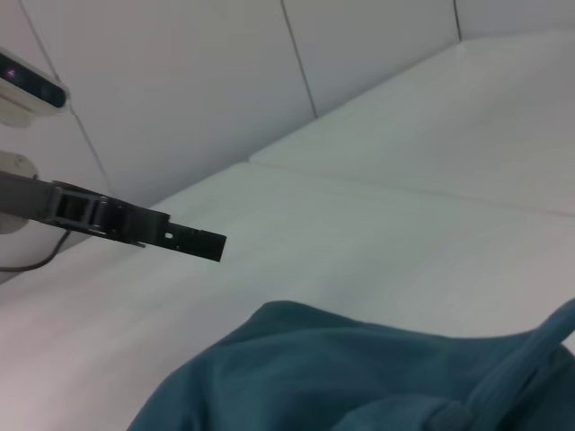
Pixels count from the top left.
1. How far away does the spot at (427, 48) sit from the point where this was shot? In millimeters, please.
1158 mm
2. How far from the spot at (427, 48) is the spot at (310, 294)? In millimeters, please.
844 mm
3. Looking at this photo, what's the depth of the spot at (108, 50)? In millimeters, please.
847 mm
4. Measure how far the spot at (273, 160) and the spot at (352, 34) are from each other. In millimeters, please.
350 mm
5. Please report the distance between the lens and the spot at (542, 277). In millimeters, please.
403 mm
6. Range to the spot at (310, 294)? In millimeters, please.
481 mm
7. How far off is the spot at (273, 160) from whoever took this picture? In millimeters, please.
876 mm
